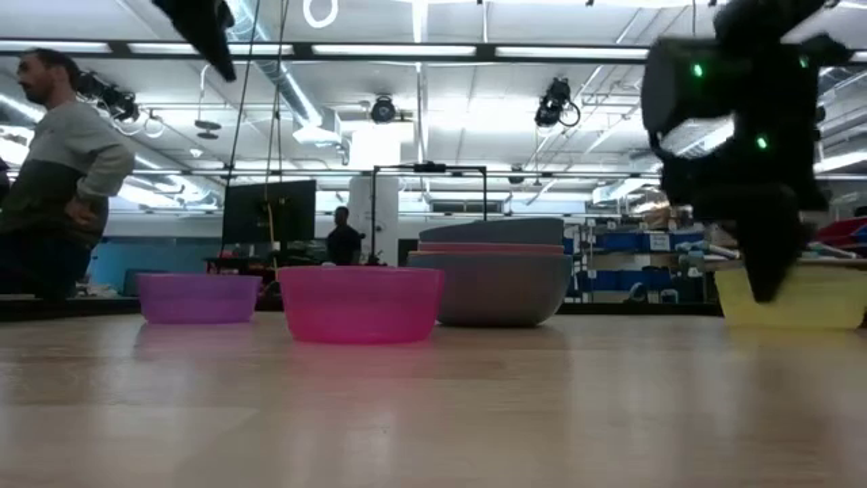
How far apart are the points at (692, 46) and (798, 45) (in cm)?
7.5
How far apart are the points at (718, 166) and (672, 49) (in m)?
0.108
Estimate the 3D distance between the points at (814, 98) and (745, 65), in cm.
6.3
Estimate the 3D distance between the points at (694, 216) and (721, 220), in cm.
2.0
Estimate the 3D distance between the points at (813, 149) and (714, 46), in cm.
11.3
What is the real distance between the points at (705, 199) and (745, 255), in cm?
9.1
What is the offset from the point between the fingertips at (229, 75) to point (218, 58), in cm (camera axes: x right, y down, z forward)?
0.0, -0.7, -2.2
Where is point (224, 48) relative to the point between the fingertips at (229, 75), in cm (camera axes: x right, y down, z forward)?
0.6, -1.7, -2.4
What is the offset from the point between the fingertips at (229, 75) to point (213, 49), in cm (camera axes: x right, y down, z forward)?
-0.3, -1.4, -2.7
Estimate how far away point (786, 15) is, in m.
0.337
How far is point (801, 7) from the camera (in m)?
0.345
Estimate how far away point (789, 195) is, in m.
0.299
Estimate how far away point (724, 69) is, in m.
0.340
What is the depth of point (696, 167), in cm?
38.8
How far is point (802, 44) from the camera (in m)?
0.348
